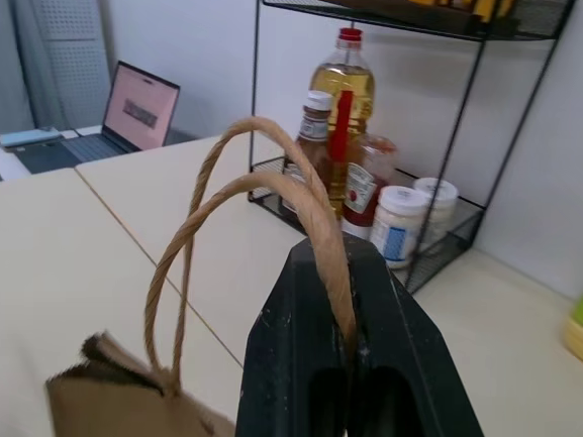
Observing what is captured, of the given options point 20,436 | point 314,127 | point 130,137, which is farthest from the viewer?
point 130,137

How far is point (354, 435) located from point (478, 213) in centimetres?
56.7

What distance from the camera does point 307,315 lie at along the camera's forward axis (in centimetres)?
6.2

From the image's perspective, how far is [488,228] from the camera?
1.930ft

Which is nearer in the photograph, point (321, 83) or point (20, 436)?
point (20, 436)

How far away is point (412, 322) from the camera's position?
64 mm

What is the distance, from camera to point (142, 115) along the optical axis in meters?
1.072

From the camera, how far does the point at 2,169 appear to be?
0.992 metres

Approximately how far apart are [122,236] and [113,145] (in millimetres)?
714

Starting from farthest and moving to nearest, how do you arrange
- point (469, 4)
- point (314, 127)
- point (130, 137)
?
point (130, 137) > point (314, 127) > point (469, 4)

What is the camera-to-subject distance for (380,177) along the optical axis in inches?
21.44

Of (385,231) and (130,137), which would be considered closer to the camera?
(385,231)

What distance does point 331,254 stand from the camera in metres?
0.067

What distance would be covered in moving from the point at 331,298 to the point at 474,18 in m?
0.377

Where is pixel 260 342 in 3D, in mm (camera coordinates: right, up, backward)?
(-5, -19, -62)

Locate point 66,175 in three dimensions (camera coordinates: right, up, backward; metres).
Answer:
(-0.394, 0.076, -0.686)

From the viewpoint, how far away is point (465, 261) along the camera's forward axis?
0.580 meters

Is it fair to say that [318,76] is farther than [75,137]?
No

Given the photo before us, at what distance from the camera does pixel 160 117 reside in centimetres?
101.1

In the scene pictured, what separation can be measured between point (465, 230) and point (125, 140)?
37.14 inches

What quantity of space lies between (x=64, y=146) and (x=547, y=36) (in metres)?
1.162

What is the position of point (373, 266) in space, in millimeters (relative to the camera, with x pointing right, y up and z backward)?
(15, -9, -73)

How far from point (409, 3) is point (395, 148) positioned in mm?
198
